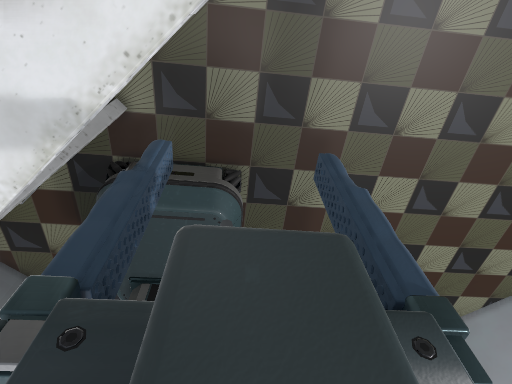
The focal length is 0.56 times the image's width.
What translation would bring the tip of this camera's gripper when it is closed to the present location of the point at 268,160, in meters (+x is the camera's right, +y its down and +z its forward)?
(0.053, -0.101, 0.947)

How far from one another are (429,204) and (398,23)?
28.85 inches

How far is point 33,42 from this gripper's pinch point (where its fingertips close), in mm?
184

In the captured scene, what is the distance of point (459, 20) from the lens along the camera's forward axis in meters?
0.89

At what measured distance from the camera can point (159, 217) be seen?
3.011 ft

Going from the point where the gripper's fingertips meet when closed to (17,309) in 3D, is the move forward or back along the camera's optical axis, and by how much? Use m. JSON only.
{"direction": "back", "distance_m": 0.103}

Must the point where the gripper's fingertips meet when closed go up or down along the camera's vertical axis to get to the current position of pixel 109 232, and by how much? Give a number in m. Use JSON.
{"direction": "down", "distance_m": 0.031}

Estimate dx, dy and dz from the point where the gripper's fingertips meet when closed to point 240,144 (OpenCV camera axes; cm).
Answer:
(-5.1, -15.5, 91.0)

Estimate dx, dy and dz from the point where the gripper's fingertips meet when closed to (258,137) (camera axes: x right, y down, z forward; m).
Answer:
(0.015, -0.179, 0.898)

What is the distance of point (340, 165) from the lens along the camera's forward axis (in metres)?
0.15

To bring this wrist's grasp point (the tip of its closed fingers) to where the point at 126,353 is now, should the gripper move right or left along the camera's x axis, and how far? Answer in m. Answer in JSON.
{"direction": "left", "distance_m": 0.017}

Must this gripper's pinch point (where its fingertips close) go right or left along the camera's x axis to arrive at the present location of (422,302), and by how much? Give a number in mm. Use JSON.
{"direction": "right", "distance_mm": 51}

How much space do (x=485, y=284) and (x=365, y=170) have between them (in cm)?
102.5

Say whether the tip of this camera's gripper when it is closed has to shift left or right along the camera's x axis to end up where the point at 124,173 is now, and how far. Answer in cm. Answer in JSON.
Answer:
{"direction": "left", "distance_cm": 4.9}

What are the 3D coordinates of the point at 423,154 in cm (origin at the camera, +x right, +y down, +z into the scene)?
(63.7, -14.3, 112.3)

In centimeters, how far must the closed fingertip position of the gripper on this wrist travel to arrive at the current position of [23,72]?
19.2

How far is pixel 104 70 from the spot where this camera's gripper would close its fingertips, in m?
0.14

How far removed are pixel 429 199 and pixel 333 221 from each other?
1.30 m

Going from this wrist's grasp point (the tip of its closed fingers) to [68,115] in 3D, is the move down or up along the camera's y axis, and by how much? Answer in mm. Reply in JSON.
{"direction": "up", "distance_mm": 44}

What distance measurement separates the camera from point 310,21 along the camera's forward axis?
87.7 cm
